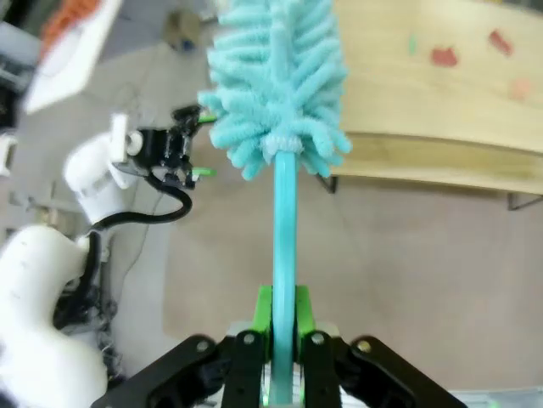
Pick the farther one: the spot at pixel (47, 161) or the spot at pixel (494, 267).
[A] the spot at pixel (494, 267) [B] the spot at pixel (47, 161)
B
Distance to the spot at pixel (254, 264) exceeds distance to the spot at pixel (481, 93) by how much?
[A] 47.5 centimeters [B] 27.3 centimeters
A
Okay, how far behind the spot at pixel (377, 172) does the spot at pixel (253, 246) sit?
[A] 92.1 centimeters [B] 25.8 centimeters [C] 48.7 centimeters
B
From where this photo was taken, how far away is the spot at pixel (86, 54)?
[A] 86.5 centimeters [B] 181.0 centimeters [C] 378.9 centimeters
A
